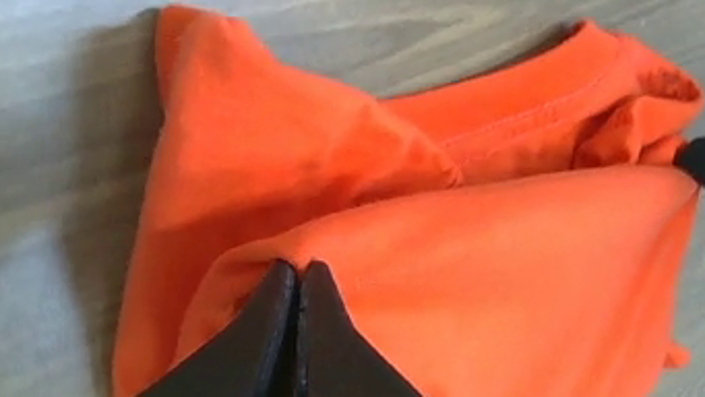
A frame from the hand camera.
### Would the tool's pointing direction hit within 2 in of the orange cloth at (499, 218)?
No.

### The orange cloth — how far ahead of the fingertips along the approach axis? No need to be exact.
About 2 in.

